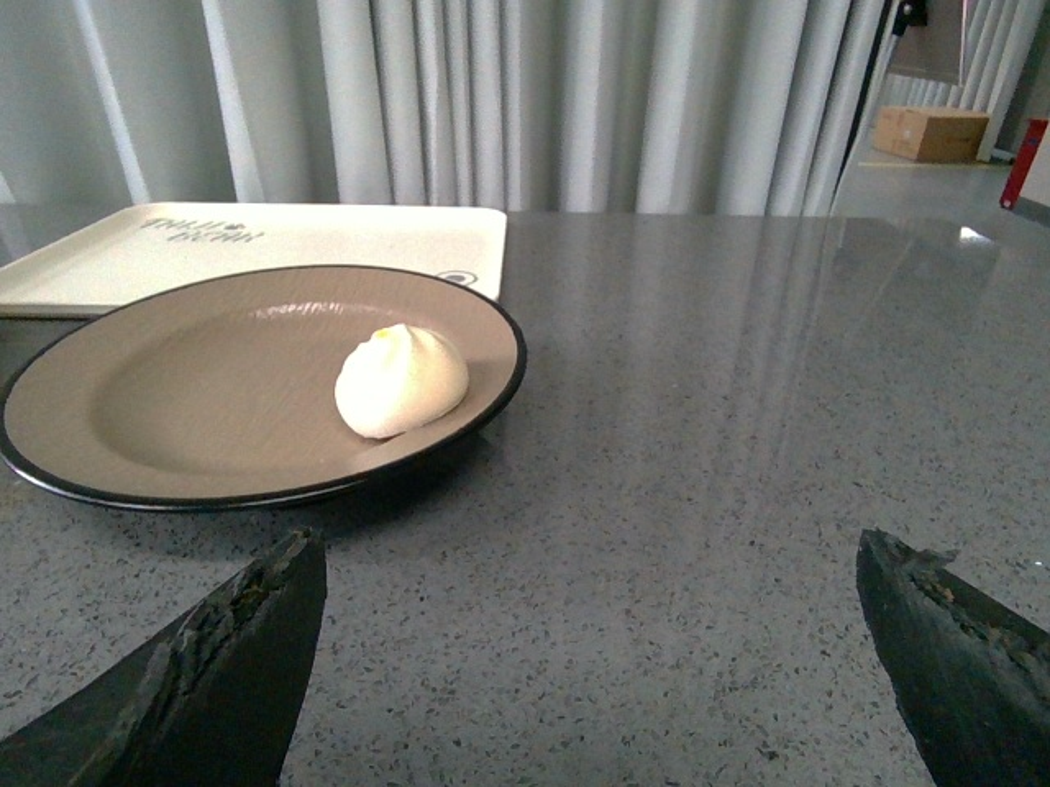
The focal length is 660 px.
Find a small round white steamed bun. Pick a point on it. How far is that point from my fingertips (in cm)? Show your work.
Where the fingertips would meet: at (577, 548), depth ≈ 10.0 cm
Small round white steamed bun: at (401, 379), depth ≈ 25.8 cm
Forward = object depth - fingertip depth = 25.8 - 10.0 = 15.8 cm
Right of the fingertips ≈ -5.7 cm
Down from the fingertips ≈ -3.1 cm
Total distance = √(forward² + right² + down²) = √(15.8² + (-5.7)² + (-3.1)²) = 17.1 cm
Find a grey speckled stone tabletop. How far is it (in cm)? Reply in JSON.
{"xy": [707, 476], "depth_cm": 30.6}
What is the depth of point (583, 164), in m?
0.71
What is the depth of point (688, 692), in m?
0.21
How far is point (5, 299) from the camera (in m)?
0.47
